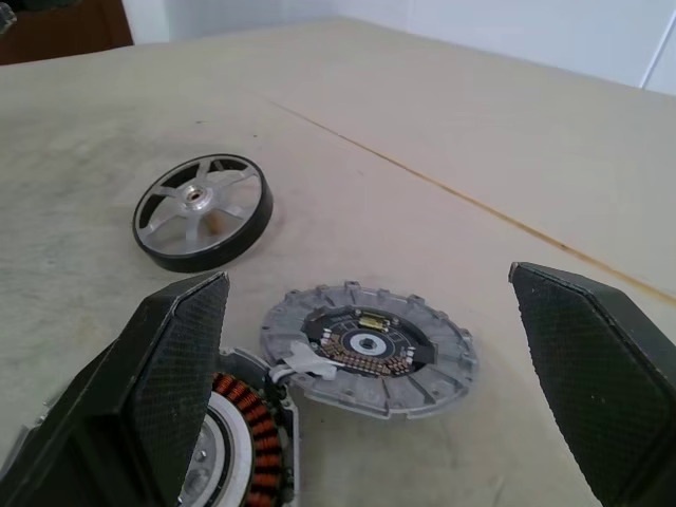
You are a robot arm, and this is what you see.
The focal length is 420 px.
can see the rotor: yes
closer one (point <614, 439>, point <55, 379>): point <614, 439>
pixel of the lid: <363, 345>
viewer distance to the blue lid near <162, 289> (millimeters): not in frame
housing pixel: <238, 443>
